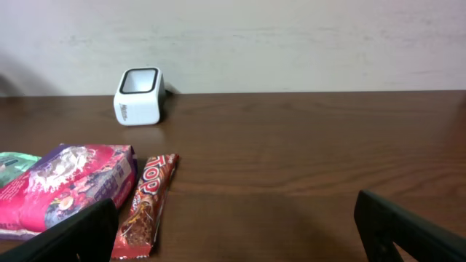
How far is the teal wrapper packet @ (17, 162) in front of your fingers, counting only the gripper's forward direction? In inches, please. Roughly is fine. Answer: Close to 8 in.
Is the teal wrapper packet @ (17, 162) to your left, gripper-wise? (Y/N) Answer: Y.
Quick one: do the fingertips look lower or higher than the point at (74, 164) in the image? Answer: The fingertips are lower in the image.
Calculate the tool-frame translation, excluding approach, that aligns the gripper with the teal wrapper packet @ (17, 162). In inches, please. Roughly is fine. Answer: Shift 12 in left and 4 in down.
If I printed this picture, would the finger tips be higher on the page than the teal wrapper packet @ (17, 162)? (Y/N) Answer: N.
